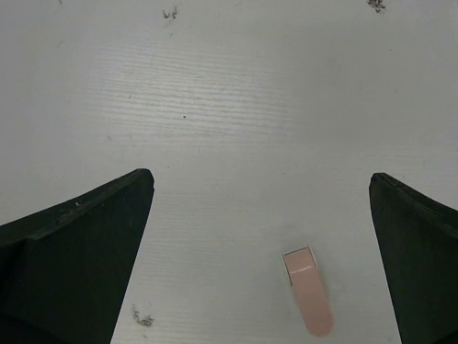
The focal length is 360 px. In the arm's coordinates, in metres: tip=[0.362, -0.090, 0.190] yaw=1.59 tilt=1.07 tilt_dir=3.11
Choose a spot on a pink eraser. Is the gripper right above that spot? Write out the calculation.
Pink eraser: pixel (308, 290)
Spot straight below the gripper: (249, 192)
Offset right in the image ≈ 0.046 m
Offset up in the image ≈ -0.076 m
Image right, in the arm's axes = (cos(yaw), sin(yaw)) = (cos(1.59), sin(1.59)) = (-0.019, 1.000)
Image up, in the arm's axes = (-sin(yaw), cos(yaw)) = (-1.000, -0.019)
Move = offset right * image right + offset up * image up = 0.046 * (-0.019, 1.000) + (-0.076) * (-1.000, -0.019) = (0.075, 0.047) m
Goal = tip + move = (0.362, -0.090) + (0.075, 0.047) = (0.437, -0.043) m
Length of the move = sqrt(0.075^2 + 0.047^2) = 0.089 m
Lined up (within 0.02 m)? 0.089 >= 0.02, so no
